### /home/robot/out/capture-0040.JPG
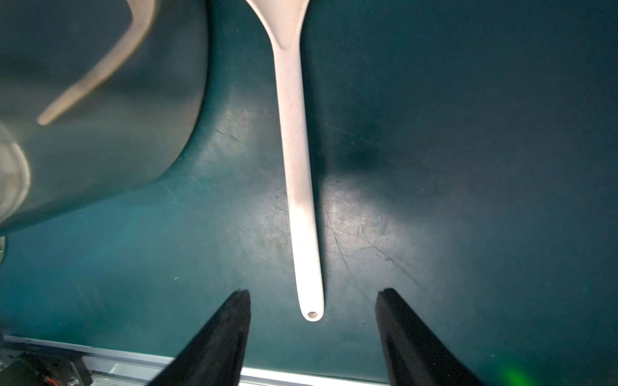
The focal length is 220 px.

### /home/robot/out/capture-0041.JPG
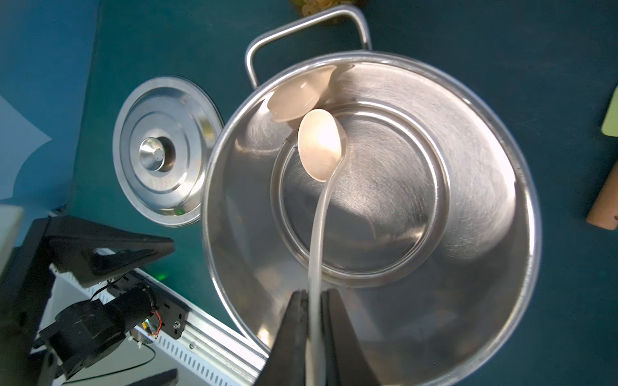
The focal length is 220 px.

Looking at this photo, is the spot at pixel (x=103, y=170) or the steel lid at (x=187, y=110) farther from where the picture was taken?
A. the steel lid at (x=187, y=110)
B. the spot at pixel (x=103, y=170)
B
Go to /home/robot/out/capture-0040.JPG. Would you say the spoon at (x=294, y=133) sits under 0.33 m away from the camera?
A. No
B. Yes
B
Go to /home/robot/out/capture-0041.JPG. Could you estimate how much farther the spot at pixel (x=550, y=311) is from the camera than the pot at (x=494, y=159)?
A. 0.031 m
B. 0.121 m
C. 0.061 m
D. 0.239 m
B
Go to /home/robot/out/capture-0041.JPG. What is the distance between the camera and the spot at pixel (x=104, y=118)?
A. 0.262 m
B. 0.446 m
B
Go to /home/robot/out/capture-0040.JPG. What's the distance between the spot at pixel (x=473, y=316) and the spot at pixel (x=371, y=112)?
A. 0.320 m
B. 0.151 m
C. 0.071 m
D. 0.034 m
B
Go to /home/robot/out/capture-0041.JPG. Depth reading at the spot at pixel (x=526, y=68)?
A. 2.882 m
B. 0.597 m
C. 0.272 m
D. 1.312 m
C
